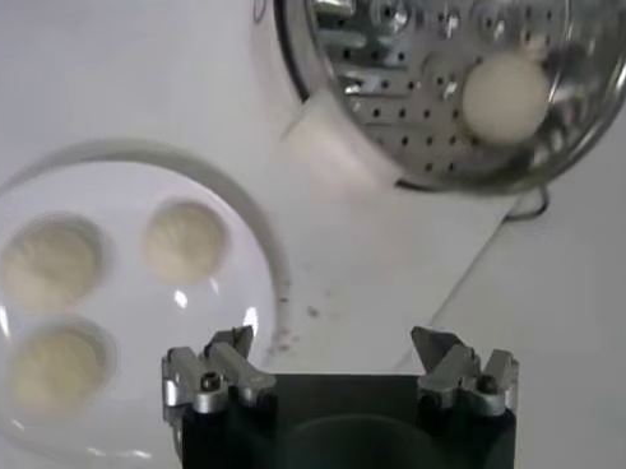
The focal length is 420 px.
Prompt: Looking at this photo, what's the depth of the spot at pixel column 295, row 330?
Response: 19.8 in

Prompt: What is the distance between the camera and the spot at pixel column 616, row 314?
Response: 26.7 in

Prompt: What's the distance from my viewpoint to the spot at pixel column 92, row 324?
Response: 16.9 in

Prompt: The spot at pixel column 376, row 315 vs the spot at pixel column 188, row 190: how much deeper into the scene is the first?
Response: 4.3 in

